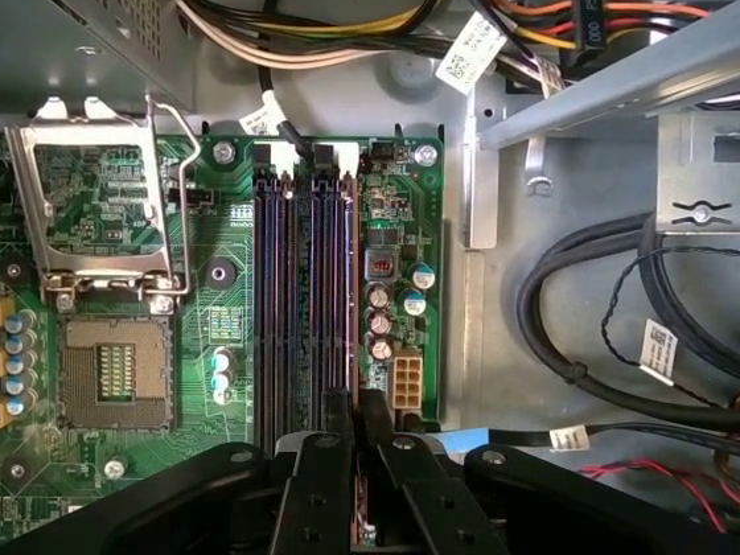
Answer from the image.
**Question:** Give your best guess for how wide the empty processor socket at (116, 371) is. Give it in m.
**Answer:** 0.040m

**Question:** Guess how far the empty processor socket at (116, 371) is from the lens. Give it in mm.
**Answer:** 190mm

